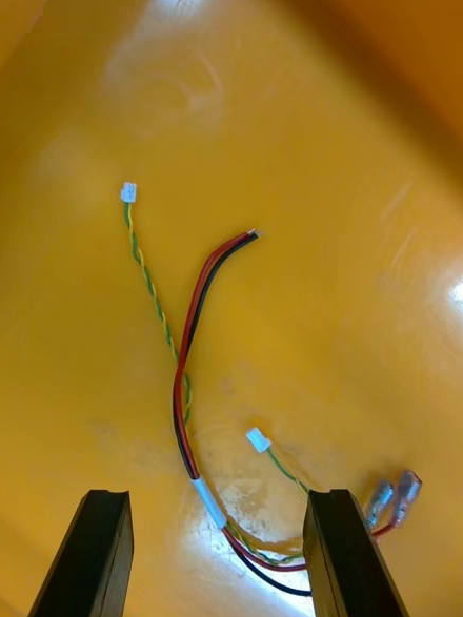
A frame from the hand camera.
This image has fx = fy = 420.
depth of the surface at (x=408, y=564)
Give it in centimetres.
Its depth is about 16.7 cm.
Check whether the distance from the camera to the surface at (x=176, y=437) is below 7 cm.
no
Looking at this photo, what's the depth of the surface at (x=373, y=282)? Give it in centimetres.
About 13.8 cm.
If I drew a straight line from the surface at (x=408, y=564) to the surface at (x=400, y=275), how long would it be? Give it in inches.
roughly 4.6 in
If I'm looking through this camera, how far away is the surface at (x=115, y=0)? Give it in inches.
Close to 4.8 in.
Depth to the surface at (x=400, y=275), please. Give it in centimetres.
Close to 13.7 cm.
